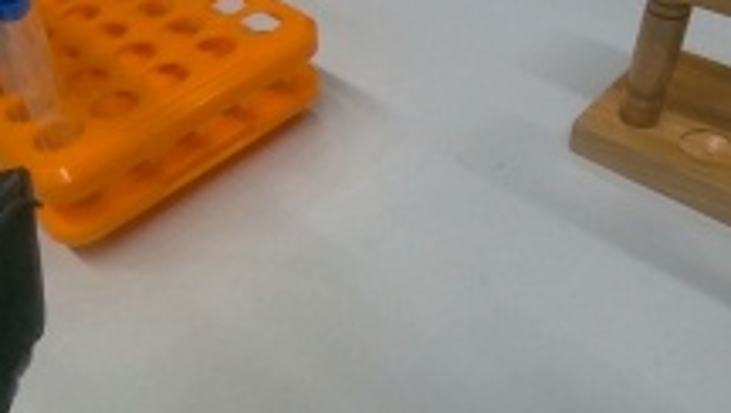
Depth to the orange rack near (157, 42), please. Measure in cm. Roughly 27.9 centimeters from the viewpoint.
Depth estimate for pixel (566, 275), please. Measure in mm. It's about 253 millimeters away.
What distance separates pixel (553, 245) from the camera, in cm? Roughly 26.2 centimeters from the viewpoint.
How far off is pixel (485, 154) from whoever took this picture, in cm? Approximately 29.6 centimeters.
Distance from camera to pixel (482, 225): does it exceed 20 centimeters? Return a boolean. true
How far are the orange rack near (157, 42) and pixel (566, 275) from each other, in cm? My estimate is 17.4 centimeters.
